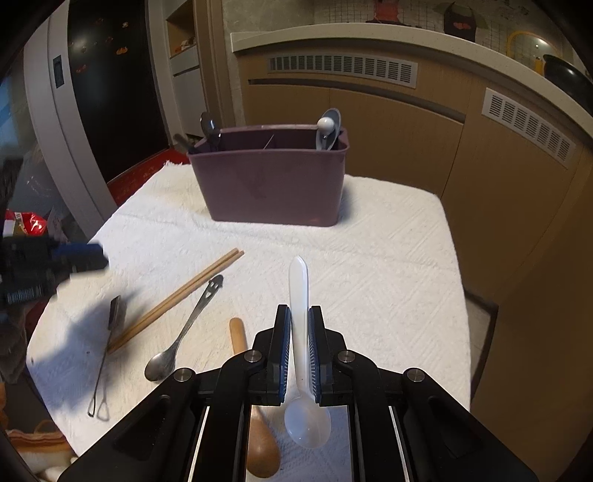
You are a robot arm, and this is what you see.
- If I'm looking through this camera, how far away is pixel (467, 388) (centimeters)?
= 14.1
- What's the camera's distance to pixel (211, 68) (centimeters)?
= 71.9
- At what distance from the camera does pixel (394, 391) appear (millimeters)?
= 61
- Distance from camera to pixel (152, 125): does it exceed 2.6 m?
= No.
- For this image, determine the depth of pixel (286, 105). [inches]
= 30.7
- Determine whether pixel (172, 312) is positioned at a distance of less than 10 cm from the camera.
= No.
